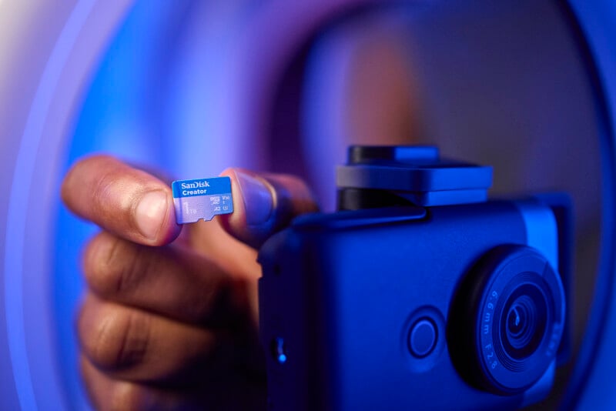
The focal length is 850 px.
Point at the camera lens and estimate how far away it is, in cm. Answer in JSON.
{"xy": [506, 319], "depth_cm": 23.7}
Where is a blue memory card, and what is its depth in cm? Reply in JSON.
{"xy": [202, 198], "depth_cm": 21.4}
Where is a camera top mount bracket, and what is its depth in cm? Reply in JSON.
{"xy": [407, 178], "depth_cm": 23.1}
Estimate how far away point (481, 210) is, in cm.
23.8
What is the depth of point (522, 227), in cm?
24.6
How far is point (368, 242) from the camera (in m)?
0.210
